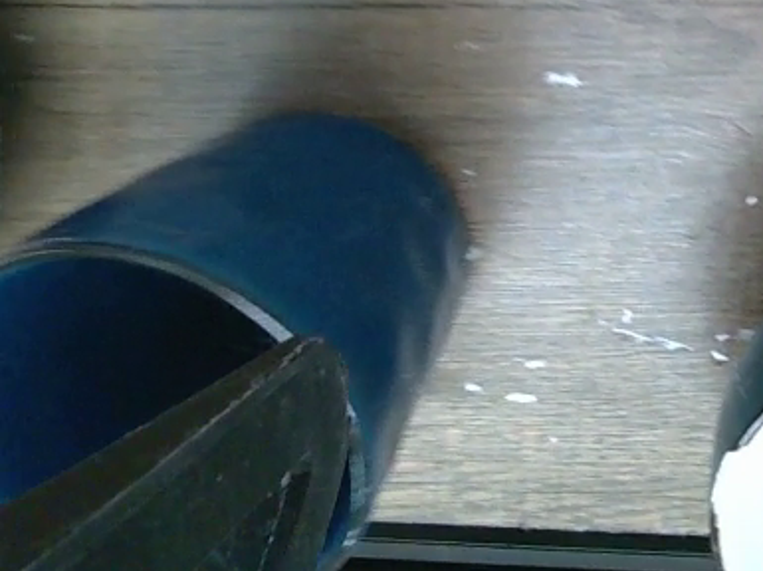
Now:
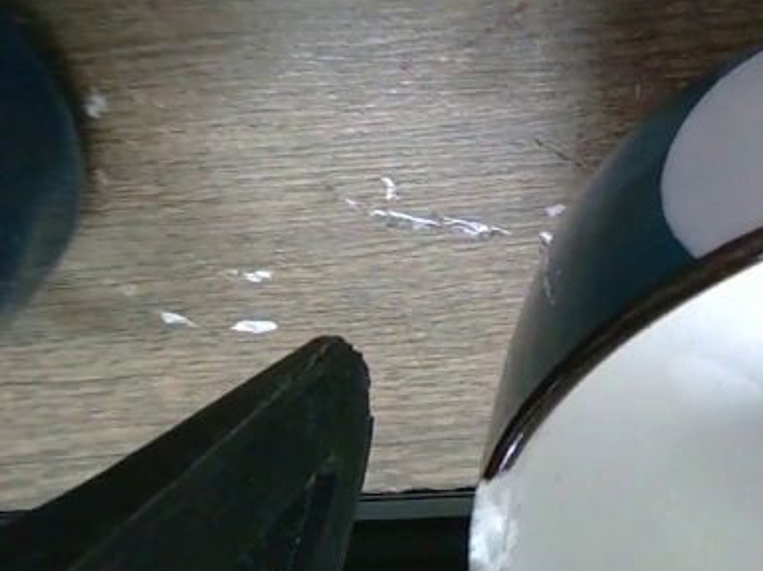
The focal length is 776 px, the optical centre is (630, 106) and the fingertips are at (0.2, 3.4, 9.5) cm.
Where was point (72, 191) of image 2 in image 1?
[452, 299]
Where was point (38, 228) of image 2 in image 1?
[445, 320]
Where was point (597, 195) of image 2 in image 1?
out of view
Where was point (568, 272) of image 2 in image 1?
out of view
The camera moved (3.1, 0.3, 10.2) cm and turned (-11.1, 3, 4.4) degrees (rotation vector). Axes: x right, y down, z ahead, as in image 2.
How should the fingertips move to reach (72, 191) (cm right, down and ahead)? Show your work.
In image 1: (452, 299)
Lens distortion: small
Without the rotation = (452, 299) rotated by (11.1, -3, -4.4) degrees = (424, 161)
Shift in x = 424 − 72 = 352 px
Pixels from centre = 424 − 630 = -206 px
Depth = (focal length × move right − pixels from centre × move ahead) / shift = (776 × 3.1 − (-206) × 10.2) / 352 = (2405.6 − (-2101.2)) / 352 = 4506.8 / 352 = 12.8 cm
Right of the camera = (x − centre x) × depth / focal length = (72 − 630) × 12.8 / 776 = -9.2 cm
Down from the camera = (y − centre y) × depth / focal length = (191 − 106) × 12.8 / 776 = 1.4 cm
From the fingertips = (right, down, depth) − fingertips = (-9.2, 1.4, 12.8) − (0.2, 3.4, 9.5) = (-9.4, -2.0, 3.3) cm
Between the fingers? no
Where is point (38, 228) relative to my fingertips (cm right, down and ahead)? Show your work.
In image 1: (445, 320)
Lens distortion: small
Without the rotation = (445, 320) rotated by (11.1, -3, -4.4) degrees = (420, 181)
Shift in x = 420 − 38 = 382 px
Pixels from centre = 420 − 630 = -210 px
Depth = (focal length × move right − pixels from centre × move ahead) / shift = (776 × 3.1 − (-210) × 10.2) / 382 = (2405.6 − (-2142)) / 382 = 4547.6 / 382 = 11.9 cm
Right of the camera = (x − centre x) × depth / focal length = (38 − 630) × 11.9 / 776 = -9.1 cm
Down from the camera = (y − centre y) × depth / focal length = (228 − 106) × 11.9 / 776 = 1.9 cm
From the fingertips = (right, down, depth) − fingertips = (-9.1, 1.9, 11.9) − (0.2, 3.4, 9.5) = (-9.3, -1.5, 2.4) cm
Between the fingers? no
